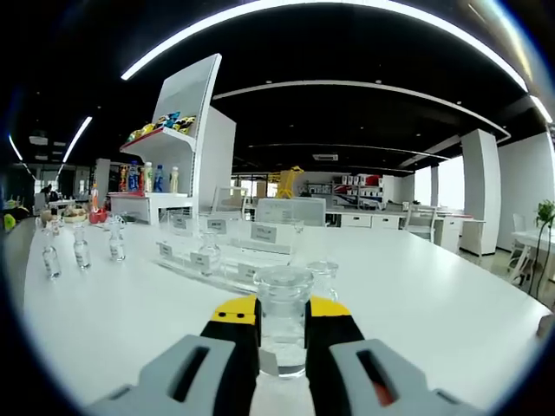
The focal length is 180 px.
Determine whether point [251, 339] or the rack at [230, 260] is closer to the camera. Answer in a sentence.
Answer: That's point [251, 339].
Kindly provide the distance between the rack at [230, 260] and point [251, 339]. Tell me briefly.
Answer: About 10.4 inches, straight-line.
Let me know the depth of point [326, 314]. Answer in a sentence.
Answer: The depth is 3.3 inches.
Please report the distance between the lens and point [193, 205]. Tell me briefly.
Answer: About 43.6 inches from the camera.
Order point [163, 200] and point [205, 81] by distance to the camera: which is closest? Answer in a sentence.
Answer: Point [163, 200] is closest.
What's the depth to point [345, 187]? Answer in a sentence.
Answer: Its depth is about 225.0 inches.
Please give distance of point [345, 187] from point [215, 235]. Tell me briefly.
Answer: Close to 229.5 inches.
